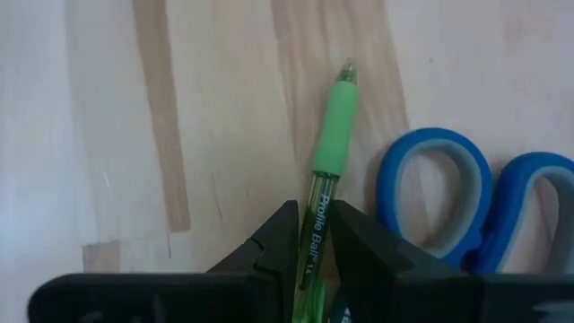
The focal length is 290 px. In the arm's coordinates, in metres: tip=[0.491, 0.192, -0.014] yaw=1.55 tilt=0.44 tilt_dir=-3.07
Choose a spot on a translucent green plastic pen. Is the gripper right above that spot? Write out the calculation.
Translucent green plastic pen: pixel (325, 170)
Spot straight below the gripper: (316, 212)
Error right in the picture: about 0.002 m
Error up in the picture: about 0.015 m
Picture right, in the arm's axes = (cos(yaw), sin(yaw)) = (cos(1.55), sin(1.55)) = (0.021, 1.000)
Picture up, in the arm's axes = (-sin(yaw), cos(yaw)) = (-1.000, 0.021)
Move = error right * picture right + error up * picture up = 0.002 * (0.021, 1.000) + 0.015 * (-1.000, 0.021) = (-0.015, 0.002) m
Target = tip + move = (0.491, 0.192) + (-0.015, 0.002) = (0.476, 0.194) m
Distance to move = sqrt((-0.015)^2 + 0.002^2) = 0.015 m
Lined up (within 0.02 m)? 0.015 < 0.02, so yes
